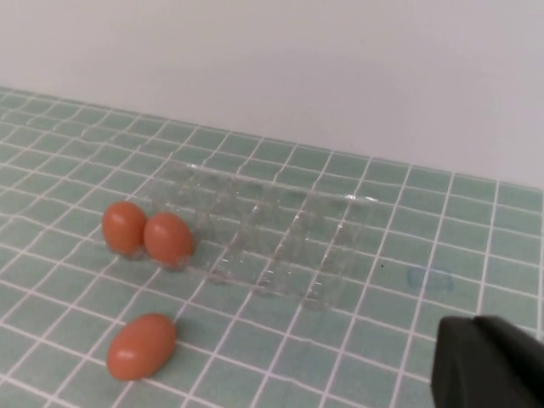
For my lab report, what is the width of the orange-brown egg @ (123, 218)? A rough figure will do. Reply in plain English.
Looks like 0.04 m.
What's the range from the camera to the orange-brown egg @ (123, 218)? A rough figure will do. Reply in plain English.
Maybe 0.48 m.
